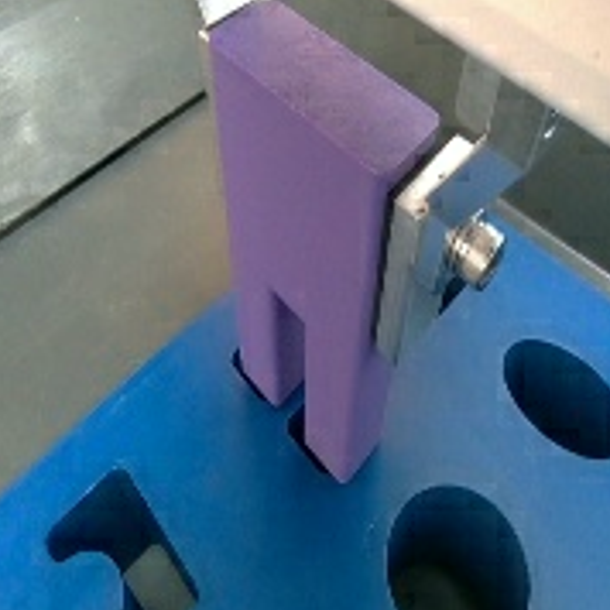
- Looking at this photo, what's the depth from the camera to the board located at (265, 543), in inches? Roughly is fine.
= 7
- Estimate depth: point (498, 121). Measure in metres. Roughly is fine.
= 0.10
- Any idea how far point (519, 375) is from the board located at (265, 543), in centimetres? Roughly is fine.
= 12
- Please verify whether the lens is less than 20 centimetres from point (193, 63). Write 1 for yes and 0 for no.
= 0
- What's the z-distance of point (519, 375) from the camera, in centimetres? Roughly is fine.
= 22
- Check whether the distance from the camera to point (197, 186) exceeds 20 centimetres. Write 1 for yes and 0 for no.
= 1
